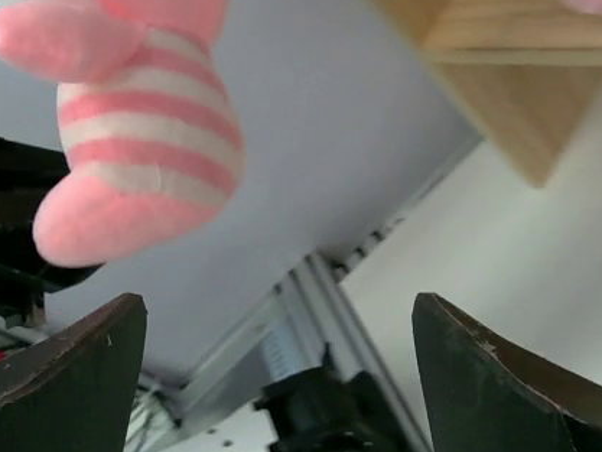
Camera-wise, the spot at pixel (136, 111) or the spot at pixel (289, 345), which is closer?
The spot at pixel (136, 111) is in front.
How far back from the lens is the spot at pixel (384, 87)?
About 0.661 m.
The spot at pixel (221, 267): less than 0.5 m from camera? Write 1 for yes and 0 for no.
0
I want to know how far the spot at pixel (425, 100) is from the camera.
The depth is 0.686 m.
Where along the depth axis is the spot at pixel (446, 70), counting from the camera?
It's roughly 0.455 m from the lens.
Find the distance between the spot at pixel (308, 446) and the camera.
0.425 m.
How far from the spot at pixel (221, 267) is the spot at pixel (136, 111)?
Around 0.536 m, point to point.
